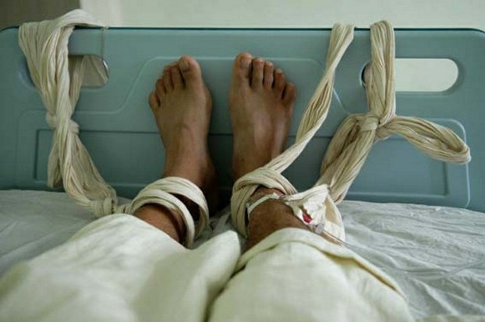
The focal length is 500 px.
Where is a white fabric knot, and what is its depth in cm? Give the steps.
Pixel: (58, 124)
Edge pixels: (45, 118), (79, 129)
Apparent span = √((79 - 45)² + (129 - 118)²) = 36 px
True span ≈ 5.5 cm
Depth = focal length · true span / apparent span = 500 · 5.5 / 36 = 76.4 cm
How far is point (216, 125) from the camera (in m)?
0.824
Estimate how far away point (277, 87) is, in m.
0.804
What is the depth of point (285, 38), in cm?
77.4
